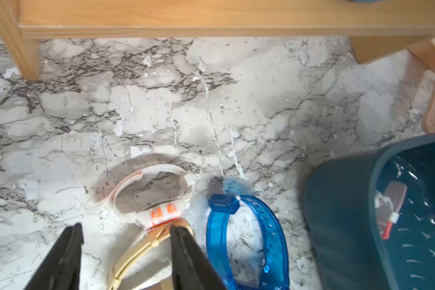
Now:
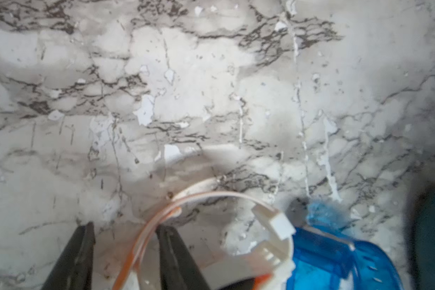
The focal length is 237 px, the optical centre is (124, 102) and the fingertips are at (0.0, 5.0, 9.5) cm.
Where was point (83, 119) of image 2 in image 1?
[86, 134]
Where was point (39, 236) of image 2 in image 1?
[65, 194]
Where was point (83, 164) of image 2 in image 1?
[87, 157]
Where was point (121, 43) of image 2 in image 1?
[105, 95]
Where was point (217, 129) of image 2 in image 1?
[160, 137]
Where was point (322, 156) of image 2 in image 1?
[230, 152]
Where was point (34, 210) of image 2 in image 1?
[63, 181]
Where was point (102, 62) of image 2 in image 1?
[95, 105]
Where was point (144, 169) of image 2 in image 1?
[119, 159]
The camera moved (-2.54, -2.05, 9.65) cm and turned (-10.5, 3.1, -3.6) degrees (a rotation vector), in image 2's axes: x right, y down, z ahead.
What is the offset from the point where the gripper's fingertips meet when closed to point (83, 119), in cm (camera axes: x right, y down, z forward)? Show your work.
In image 1: (86, 134)
Lens distortion: small, but non-square pixels can throw off triangulation
Depth by eye ≈ 10.1 cm
Right of the camera = (x - centre x) * depth / focal length = (83 - 124) * 10.1 / 237 = -1.7 cm
Down from the camera = (y - centre y) * depth / focal length = (119 - 102) * 10.1 / 237 = 0.7 cm
From the fingertips = (right, down, depth) - fingertips = (-1.7, 0.7, 10.1) - (0.0, 5.0, 9.5) = (-1.7, -4.3, 0.6) cm
Would closing now pinch that exact spot? no
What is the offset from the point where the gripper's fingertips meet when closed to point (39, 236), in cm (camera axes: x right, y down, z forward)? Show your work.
In image 1: (65, 194)
Lens distortion: small
Corrected for the turn = (65, 194) rotated by (10.5, -3.1, 3.6) degrees = (50, 144)
Shift in y = 144 - 236 = -92 px
Pixels from centre = 144 - 102 = 42 px
Depth = (focal length * move down - pixels from centre * move ahead) / shift = (237 * (-2.05) - 42 * 9.65) / (-92) = (-485.85 - 405.3) / (-92) = -891.15 / (-92) = 9.7 cm
Right of the camera ≈ -3.5 cm
Down from the camera ≈ 5.1 cm
From the fingertips = (right, down, depth) - fingertips = (-3.5, 5.1, 9.7) - (0.0, 5.0, 9.5) = (-3.5, 0.1, 0.2) cm
Would closing now pinch that exact spot? maybe
